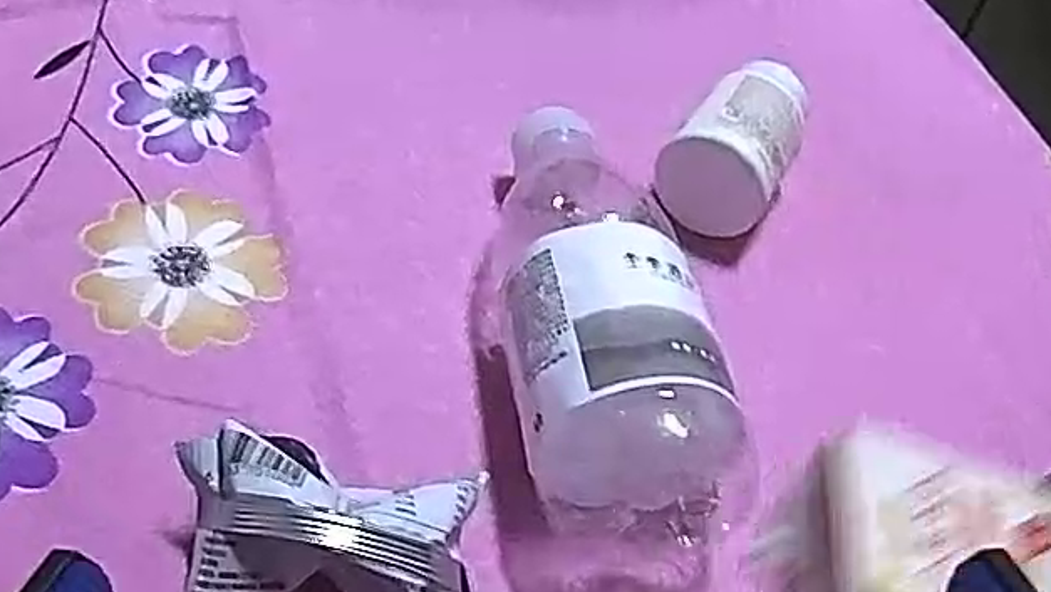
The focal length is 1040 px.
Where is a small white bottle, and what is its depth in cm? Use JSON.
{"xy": [724, 161], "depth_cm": 38.8}
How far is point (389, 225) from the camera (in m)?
0.38
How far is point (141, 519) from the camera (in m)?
0.28
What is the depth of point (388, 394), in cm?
32.5
